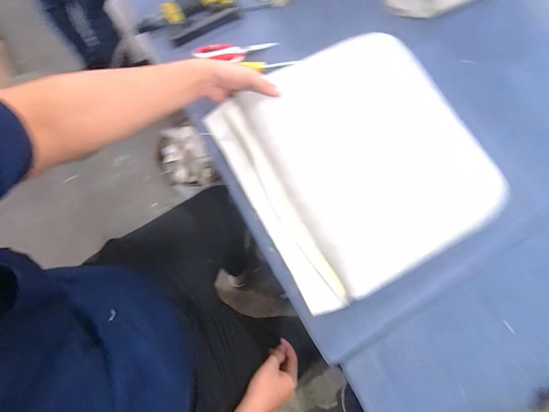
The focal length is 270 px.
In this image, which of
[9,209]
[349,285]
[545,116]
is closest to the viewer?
[349,285]

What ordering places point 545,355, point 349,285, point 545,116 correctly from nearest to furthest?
point 349,285 < point 545,355 < point 545,116

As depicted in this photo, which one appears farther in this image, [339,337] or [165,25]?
[165,25]

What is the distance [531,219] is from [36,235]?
5.937ft

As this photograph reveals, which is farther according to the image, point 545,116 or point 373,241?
point 545,116

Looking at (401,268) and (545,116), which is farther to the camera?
(545,116)

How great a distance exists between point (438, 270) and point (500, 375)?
0.194 m

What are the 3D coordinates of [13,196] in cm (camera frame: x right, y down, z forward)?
(-121.2, -4.2, 124.7)

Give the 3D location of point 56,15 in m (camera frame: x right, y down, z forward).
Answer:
(-0.992, -0.867, 1.218)

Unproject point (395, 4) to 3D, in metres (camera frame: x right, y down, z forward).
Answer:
(0.326, -0.541, 0.721)

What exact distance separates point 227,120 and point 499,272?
0.622m

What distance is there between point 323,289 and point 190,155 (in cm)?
76.6

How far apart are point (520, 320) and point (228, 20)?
0.912 meters

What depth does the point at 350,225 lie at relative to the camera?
469 mm

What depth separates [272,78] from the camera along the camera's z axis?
20.46 inches

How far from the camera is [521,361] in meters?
0.477

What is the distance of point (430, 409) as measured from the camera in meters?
0.438

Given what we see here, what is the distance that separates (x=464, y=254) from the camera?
20.40 inches

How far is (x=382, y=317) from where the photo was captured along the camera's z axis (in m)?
0.491

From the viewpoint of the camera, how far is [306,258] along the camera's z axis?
0.493m

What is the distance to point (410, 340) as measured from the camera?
477 millimetres

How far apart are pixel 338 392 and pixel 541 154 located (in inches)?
43.59

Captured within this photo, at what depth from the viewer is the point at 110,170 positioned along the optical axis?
1401 millimetres
